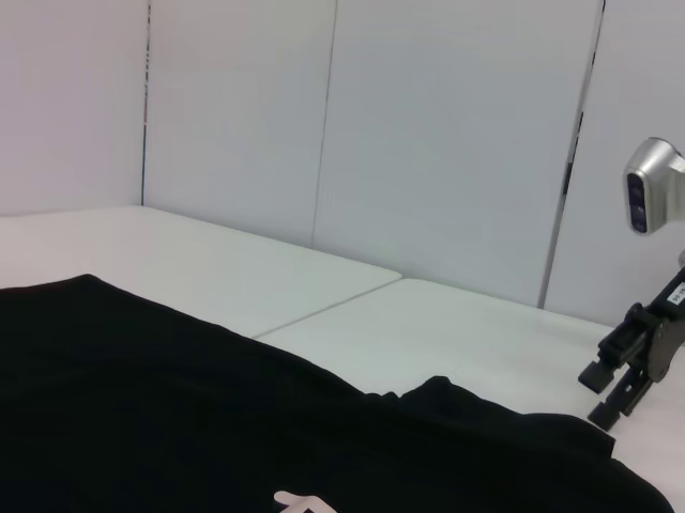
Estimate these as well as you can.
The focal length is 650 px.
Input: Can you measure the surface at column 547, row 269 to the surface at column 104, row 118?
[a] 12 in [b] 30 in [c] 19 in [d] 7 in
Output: [b] 30 in
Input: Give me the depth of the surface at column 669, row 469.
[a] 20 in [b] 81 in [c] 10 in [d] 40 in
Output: [a] 20 in
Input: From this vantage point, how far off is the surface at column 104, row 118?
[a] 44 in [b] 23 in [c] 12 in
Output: [a] 44 in
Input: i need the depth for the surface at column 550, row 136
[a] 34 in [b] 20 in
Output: [a] 34 in
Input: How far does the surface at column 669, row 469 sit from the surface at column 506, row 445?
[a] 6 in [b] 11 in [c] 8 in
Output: [a] 6 in
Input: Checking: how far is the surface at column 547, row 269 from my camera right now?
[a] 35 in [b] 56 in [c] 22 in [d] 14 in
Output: [a] 35 in
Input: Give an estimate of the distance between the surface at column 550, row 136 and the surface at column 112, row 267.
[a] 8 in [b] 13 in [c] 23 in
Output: [c] 23 in
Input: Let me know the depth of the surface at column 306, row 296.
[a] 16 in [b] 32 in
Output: [b] 32 in
